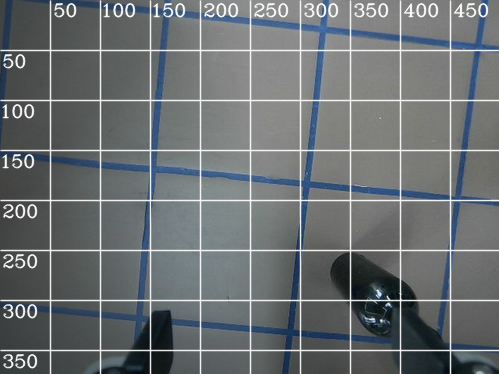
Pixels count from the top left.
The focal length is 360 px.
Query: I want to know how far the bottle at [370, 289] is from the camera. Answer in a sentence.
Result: Its depth is about 419mm.
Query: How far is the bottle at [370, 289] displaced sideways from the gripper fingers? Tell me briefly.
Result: Estimate: 126mm to the right.
